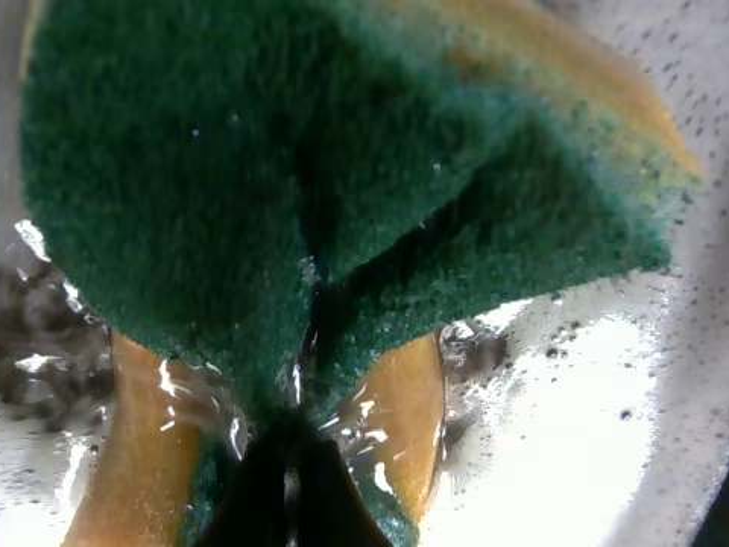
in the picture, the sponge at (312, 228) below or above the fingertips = above
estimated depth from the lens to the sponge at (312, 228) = 8.0 cm
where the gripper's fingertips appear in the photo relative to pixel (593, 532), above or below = above
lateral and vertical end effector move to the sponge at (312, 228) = right: 0.3 cm / up: 4.4 cm
